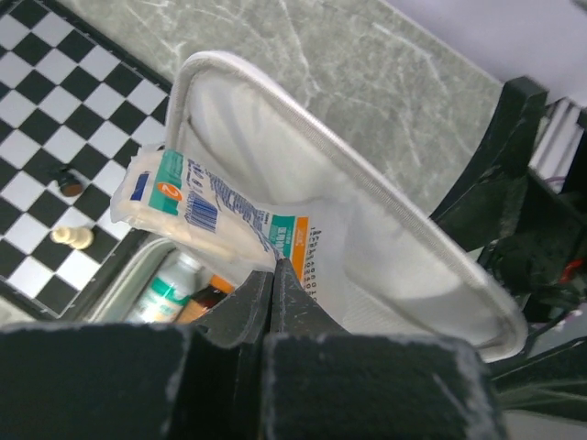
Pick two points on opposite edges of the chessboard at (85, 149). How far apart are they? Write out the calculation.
Real span: about 35.4 cm
Opposite edges: (85, 24), (85, 309)
Span in pixels = 309 - 24 = 285 px
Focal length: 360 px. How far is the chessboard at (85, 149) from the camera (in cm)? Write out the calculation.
Distance from the camera = focal length * real span / span in pixels = 360 * 35.4 / 285 = 44.7 cm
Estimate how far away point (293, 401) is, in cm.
3.0
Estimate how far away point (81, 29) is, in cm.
44.8
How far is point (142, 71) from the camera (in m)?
0.452
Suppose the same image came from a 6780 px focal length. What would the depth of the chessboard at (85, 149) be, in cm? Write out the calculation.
Distance from the camera = focal length * real span / span in pixels = 6780 * 35.4 / 285 = 842.1 cm
